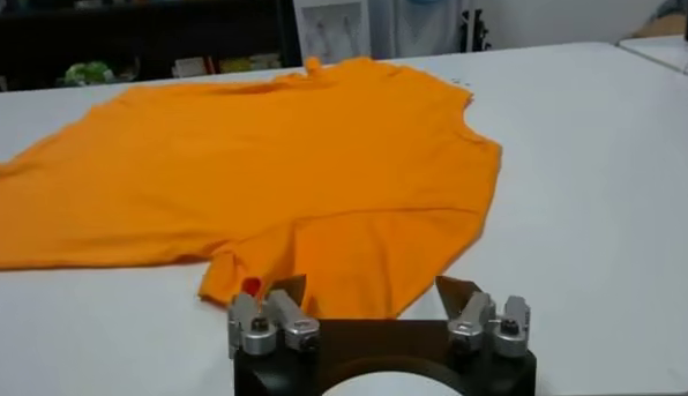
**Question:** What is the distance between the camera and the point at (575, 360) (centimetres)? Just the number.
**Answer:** 18.0

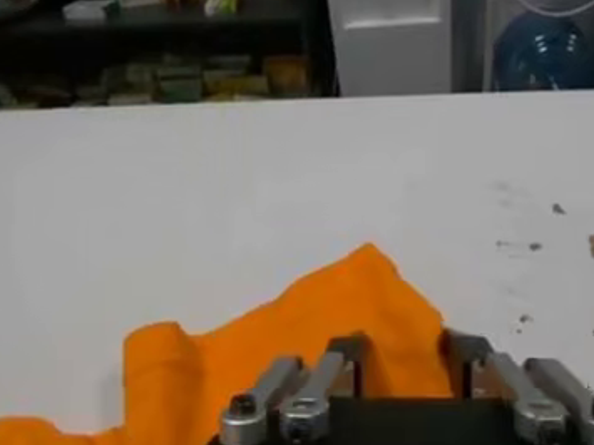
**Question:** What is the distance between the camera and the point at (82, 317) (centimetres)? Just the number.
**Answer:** 27.7

